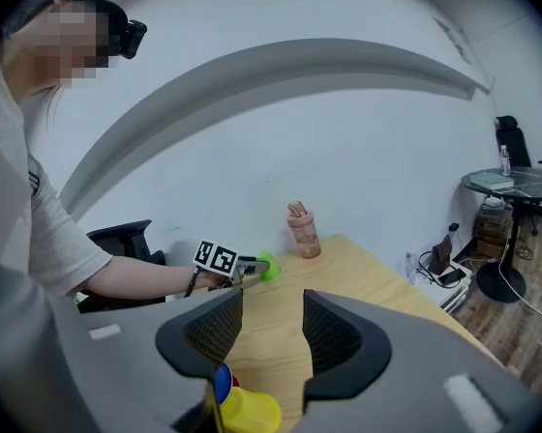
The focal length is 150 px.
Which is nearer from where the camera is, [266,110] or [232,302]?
[232,302]

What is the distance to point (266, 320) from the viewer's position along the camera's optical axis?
27.7cm

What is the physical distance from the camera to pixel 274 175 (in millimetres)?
552

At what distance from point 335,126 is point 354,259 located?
1.710ft

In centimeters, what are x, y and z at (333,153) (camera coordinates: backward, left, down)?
(-53.9, -25.1, -25.8)

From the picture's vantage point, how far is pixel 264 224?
580 millimetres

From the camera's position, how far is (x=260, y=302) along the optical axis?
0.342m

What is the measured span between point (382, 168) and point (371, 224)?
263mm

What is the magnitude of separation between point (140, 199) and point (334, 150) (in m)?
0.888

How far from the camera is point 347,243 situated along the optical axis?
1.486ft

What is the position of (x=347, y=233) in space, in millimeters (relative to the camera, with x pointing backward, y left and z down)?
(-589, -335, 73)

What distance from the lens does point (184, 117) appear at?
50.5cm

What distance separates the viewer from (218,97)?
495mm

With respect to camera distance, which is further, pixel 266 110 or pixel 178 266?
pixel 178 266

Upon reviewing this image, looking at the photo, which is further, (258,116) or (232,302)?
(258,116)

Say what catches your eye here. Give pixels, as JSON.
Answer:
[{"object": "yellow cup", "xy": [249, 414]}, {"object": "blue cup", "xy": [221, 384]}]

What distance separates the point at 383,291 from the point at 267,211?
453 mm

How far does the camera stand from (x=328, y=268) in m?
0.372
